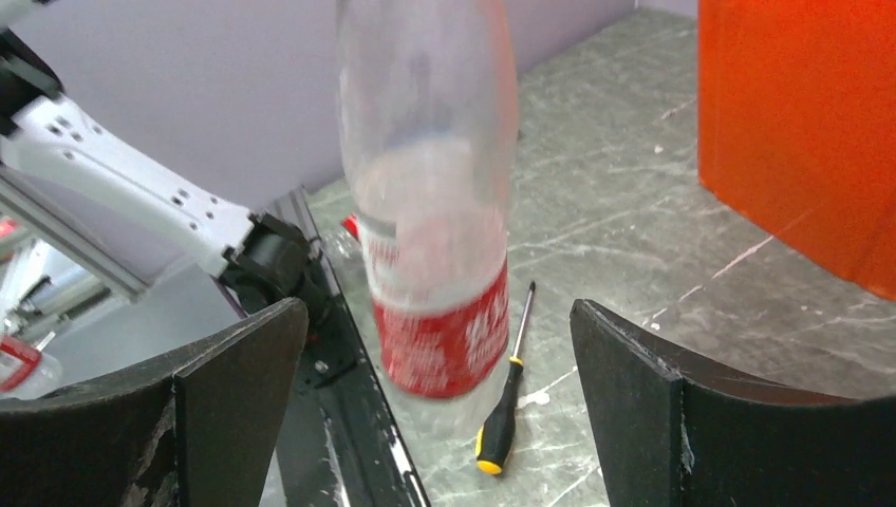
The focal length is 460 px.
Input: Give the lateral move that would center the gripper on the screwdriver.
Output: 4.1 centimeters right
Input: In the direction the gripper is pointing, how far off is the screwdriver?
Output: 5.1 centimeters
